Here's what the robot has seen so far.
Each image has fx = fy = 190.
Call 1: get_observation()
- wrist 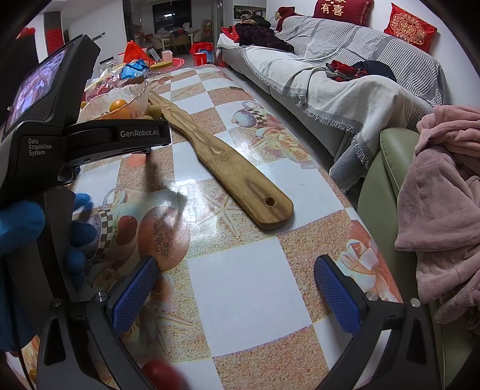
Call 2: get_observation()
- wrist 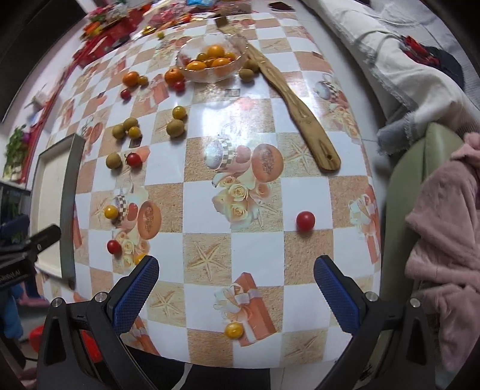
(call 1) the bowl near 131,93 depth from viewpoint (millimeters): 230
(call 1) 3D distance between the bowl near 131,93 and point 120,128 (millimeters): 221
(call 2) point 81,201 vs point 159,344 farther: point 81,201
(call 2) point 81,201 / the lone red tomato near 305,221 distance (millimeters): 375
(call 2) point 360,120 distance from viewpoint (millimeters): 740
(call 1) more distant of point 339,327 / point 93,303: point 339,327
